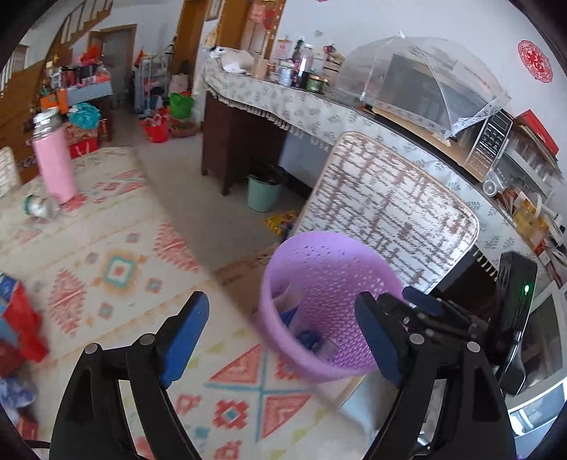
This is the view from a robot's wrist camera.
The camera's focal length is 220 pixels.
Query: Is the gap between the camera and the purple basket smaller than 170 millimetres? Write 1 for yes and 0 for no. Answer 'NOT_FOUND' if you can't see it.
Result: 0
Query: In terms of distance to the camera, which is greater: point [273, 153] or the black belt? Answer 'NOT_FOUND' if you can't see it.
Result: NOT_FOUND
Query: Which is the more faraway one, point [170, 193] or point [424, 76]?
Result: point [170, 193]
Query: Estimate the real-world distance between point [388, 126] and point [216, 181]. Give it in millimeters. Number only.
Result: 1386
